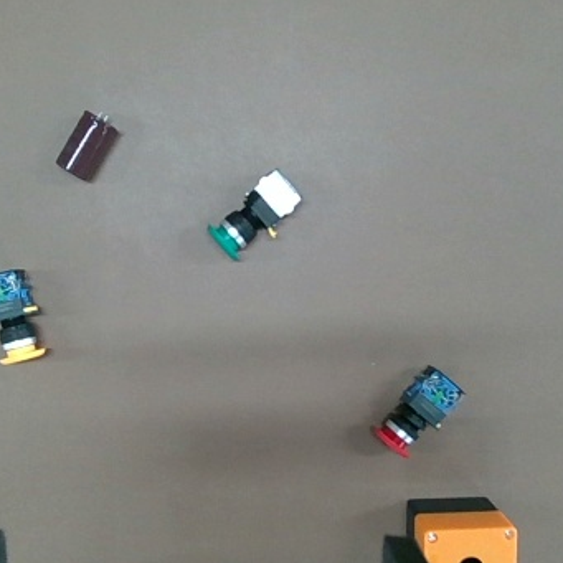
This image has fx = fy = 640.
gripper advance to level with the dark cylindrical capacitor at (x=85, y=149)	0.383 metres
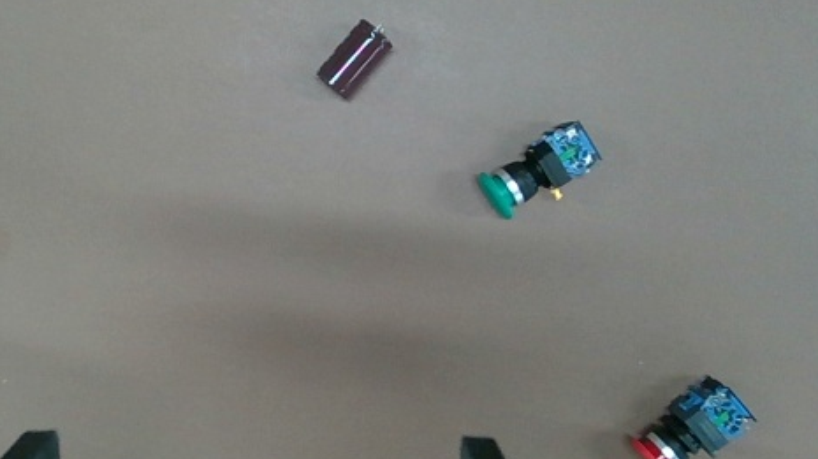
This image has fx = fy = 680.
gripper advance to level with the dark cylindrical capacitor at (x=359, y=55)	0.329 metres
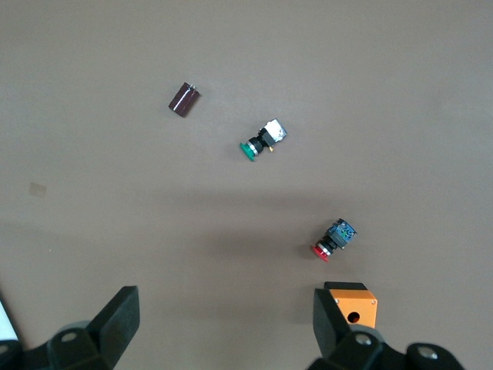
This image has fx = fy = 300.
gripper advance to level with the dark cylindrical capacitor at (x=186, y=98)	0.359 metres
